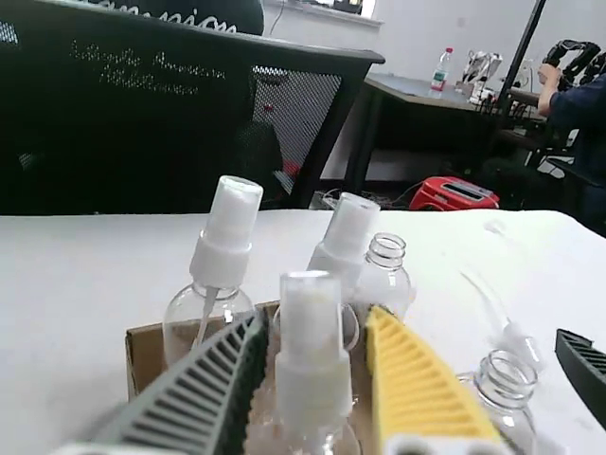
distance from camera to the spot at <449, 427>: 8 cm
distance camera to the spot at <310, 196>: 68 cm
camera-to-held bottle @ <310, 371> distance: 11 cm
the spot at <373, 282> distance from viewpoint: 23 cm
the spot at <105, 220> or the spot at <57, 277> farther away: the spot at <105, 220>
the spot at <373, 282> to the held bottle @ <310, 371> straight line: 12 cm
depth margin the spot at <283, 30> over the spot at <145, 99>: 134 cm
